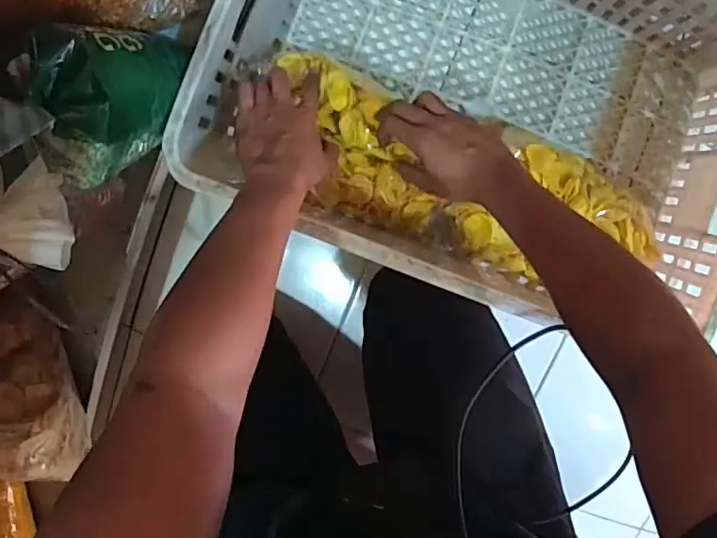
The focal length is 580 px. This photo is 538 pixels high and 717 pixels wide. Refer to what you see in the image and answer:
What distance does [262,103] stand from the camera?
55.5cm

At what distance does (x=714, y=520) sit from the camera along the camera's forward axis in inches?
9.41

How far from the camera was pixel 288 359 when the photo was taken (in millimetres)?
766

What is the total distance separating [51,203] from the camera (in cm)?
44.4

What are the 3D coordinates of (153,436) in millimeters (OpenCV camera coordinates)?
(-109, 88, 284)

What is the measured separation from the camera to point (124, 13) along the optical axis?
0.540m

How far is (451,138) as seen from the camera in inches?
21.00

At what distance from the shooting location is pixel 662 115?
71.2cm

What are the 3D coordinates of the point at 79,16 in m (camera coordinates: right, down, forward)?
(-0.279, -0.250, 0.488)

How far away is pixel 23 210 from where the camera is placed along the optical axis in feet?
1.413

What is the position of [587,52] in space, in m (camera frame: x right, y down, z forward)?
(0.312, -0.296, 0.708)

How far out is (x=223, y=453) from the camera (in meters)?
0.314

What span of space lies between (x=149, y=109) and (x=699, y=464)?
513mm
